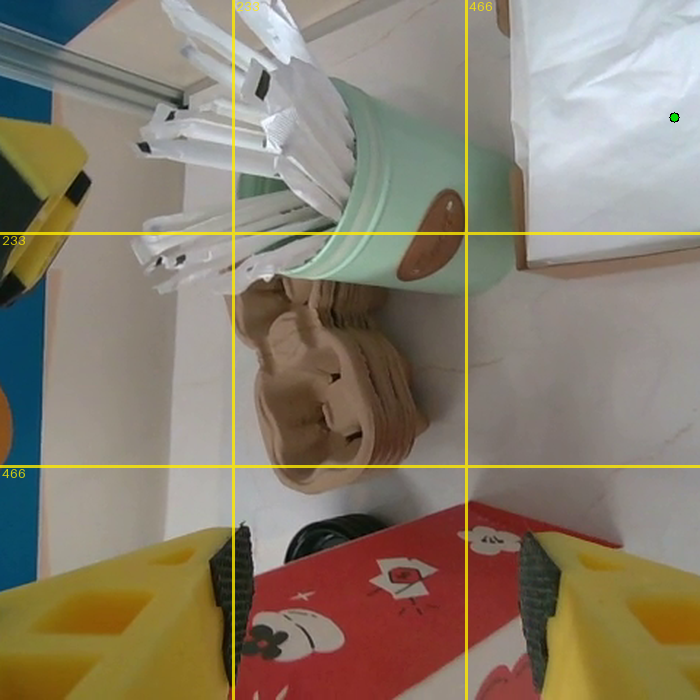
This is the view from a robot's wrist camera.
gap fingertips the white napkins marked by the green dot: 27.1 centimetres
